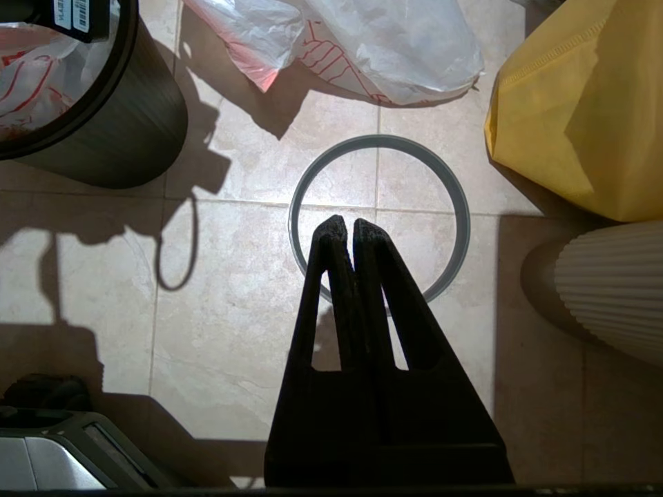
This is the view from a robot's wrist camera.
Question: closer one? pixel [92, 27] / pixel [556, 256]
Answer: Pixel [92, 27].

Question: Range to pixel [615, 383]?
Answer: Roughly 635 millimetres.

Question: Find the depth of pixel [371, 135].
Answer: Roughly 637 millimetres.

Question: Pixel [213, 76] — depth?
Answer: Roughly 634 millimetres.

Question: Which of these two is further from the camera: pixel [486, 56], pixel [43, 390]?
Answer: Pixel [486, 56].

